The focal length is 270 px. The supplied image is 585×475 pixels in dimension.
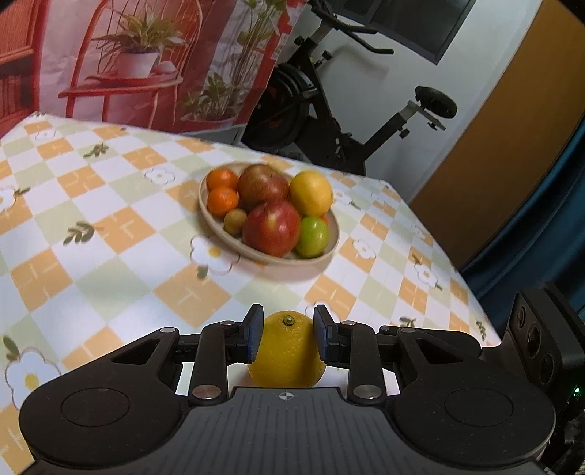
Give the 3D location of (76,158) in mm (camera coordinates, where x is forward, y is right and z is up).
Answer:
(287, -306, 131)

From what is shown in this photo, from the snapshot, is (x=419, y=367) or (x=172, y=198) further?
(x=172, y=198)

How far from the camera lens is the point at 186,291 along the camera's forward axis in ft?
0.80

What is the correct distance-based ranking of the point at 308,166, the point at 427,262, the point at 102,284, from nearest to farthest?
the point at 102,284 → the point at 427,262 → the point at 308,166

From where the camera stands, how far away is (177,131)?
963 mm

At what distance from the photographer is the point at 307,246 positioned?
0.32 m

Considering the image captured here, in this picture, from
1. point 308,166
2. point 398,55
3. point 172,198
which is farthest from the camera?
point 398,55

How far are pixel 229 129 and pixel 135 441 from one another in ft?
4.52

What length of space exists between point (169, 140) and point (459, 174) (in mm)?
860

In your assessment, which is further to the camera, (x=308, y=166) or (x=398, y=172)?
(x=398, y=172)

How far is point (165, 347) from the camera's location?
0.08 meters

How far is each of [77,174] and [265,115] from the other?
1.23m

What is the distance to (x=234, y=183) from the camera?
33.7 cm

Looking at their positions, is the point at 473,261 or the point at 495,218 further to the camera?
the point at 473,261

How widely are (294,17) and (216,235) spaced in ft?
3.96

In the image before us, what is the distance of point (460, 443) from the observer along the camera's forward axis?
1.46 inches

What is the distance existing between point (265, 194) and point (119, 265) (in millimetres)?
180

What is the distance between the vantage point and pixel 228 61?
889 mm

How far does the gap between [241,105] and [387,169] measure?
0.87 meters

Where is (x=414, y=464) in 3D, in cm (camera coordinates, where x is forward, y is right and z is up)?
(3.5, 2.4, -4.1)

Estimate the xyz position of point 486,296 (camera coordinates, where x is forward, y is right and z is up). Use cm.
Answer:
(72.5, 65.6, -15.9)

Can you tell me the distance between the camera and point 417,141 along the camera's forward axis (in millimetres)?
1290

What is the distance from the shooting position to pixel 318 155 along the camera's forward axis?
4.393 ft
